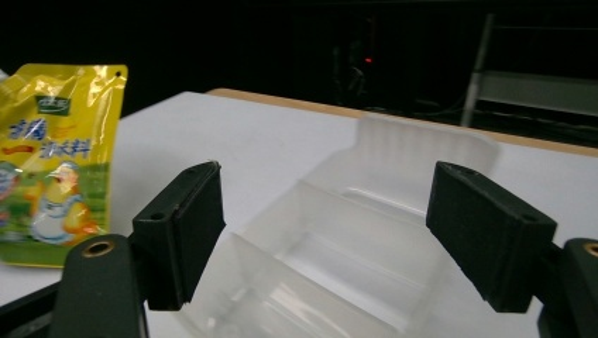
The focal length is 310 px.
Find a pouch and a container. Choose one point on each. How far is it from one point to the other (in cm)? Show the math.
Pouch: pixel (57, 162), depth ≈ 28.7 cm
Container: pixel (339, 254), depth ≈ 27.0 cm
Difference in the image plane ≈ 27.6 cm
Depth difference = 28.7 - 27.0 = 1.7 cm
Distance = √(difference in the image plane² + depth difference²) = √(27.6² + 1.7²) = 27.7 cm
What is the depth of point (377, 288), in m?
0.239
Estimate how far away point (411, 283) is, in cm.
23.9
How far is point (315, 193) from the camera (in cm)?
25.6
